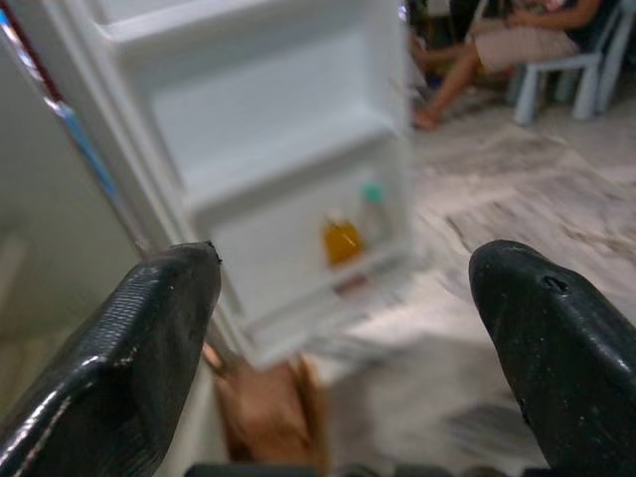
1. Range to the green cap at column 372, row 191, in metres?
0.677 metres
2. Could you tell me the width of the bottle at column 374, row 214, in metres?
0.053 metres
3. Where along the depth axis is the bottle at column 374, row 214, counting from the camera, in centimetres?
70.3 centimetres
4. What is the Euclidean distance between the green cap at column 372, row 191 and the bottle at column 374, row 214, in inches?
1.8 inches
